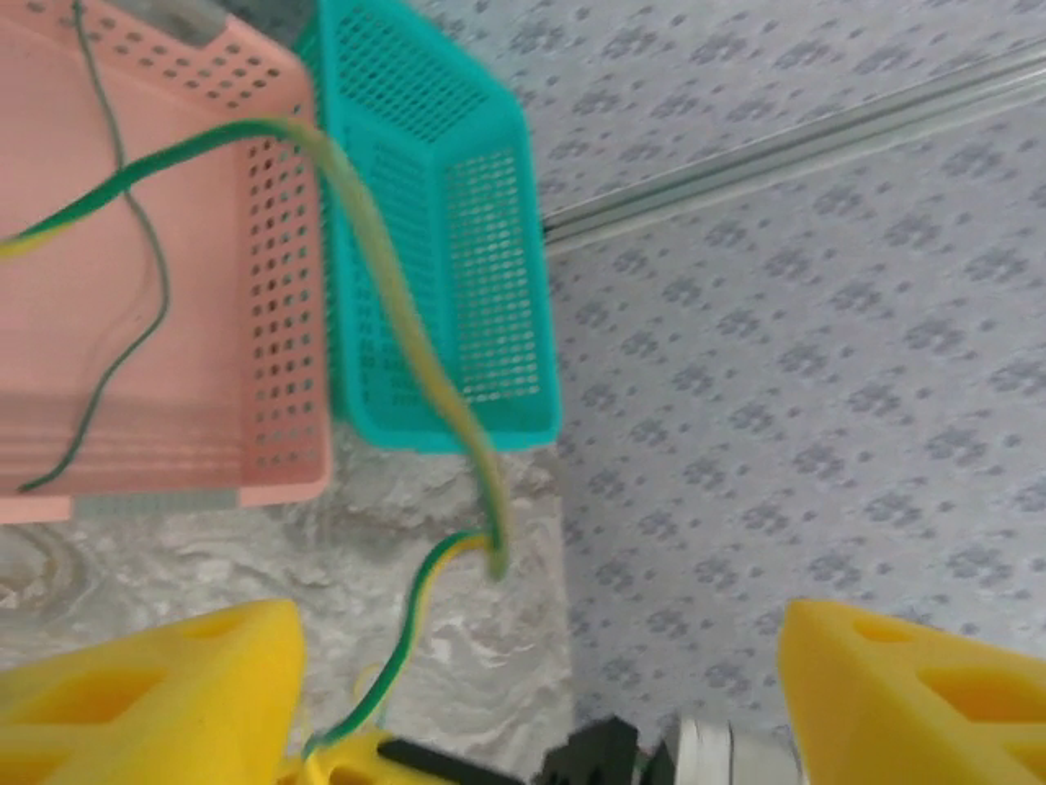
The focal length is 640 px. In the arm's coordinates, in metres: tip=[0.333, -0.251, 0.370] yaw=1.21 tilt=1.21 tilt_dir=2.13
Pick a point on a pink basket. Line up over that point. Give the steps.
Pink basket: pixel (213, 417)
Spot straight below the gripper: left of the image
Error right in the image ≈ 0.137 m
Error up in the image ≈ 0.144 m
Image right, in the arm's axes = (cos(yaw), sin(yaw)) = (cos(1.21), sin(1.21)) = (0.353, 0.936)
Image up, in the arm's axes = (-sin(yaw), cos(yaw)) = (-0.936, 0.353)
Move = error right · image right + error up · image up = 0.137 · (0.353, 0.936) + 0.144 · (-0.936, 0.353) = (-0.086, 0.179) m
New position = tip + move = (0.333, -0.251) + (-0.086, 0.179) = (0.247, -0.072) m
Length of the move = √((-0.086)² + 0.179²) = 0.199 m
Already lined up (within 0.02 m)? 0.199 ≥ 0.02, so no
